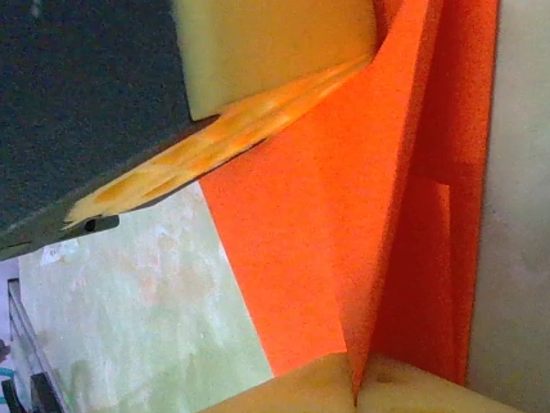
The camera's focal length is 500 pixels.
**Question:** how much to nudge the hand left or right for the paper located at [381, 219]
Report lengths in m.
**Answer:** Right by 0.005 m.

**Question:** Question for the scene: gripper goes 0.023 m ahead in its facing direction — is the paper located at [381, 219] still beyond it?
**Answer:** Nope.

**Question:** In the tool frame, what's the up-or-down component of the offset to the paper located at [381, 219] from the tool axis, in m?
**Answer:** Up by 0.027 m.

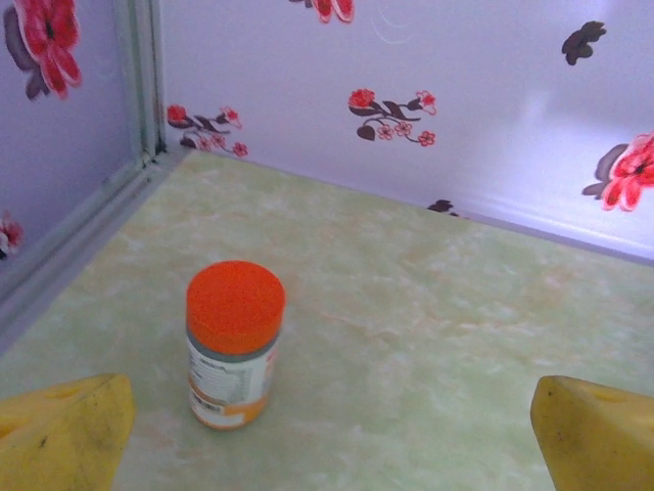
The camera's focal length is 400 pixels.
**Question:** how much to nudge the hand left or right for the printed label located at [231, 381]
Report lengths in m.
**Answer:** Left by 0.056 m.

**Question:** Question for the scene: gripper goes 0.2 m ahead in its facing direction — is the printed label located at [231, 381] still beyond it?
**Answer:** Nope.

**Question:** In the tool frame, what's the up-or-down component of the offset to the printed label located at [231, 381] from the tool axis, in m?
**Answer:** Down by 0.101 m.

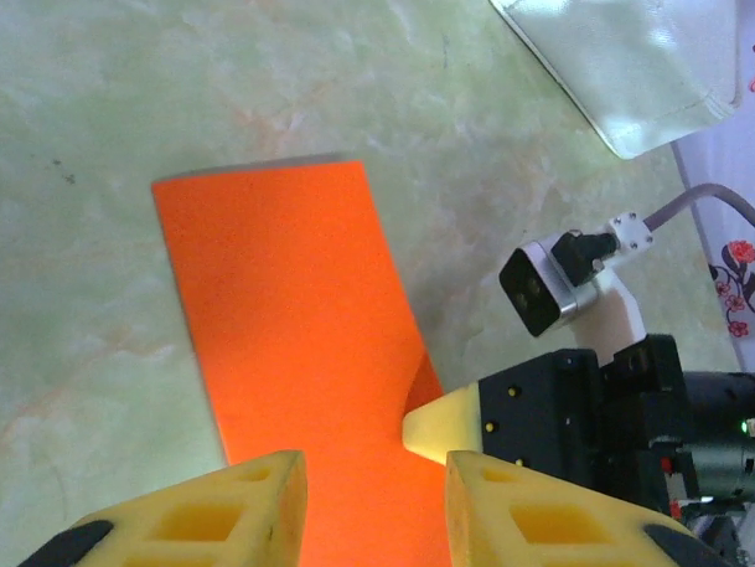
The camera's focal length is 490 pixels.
**Question:** how much to nudge the hand left or right for the paper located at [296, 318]
Report lengths in m.
**Answer:** Left by 0.036 m.

**Question:** Question for the scene: gripper goes 0.08 m ahead in its facing direction — is the paper still beyond it?
**Answer:** Yep.

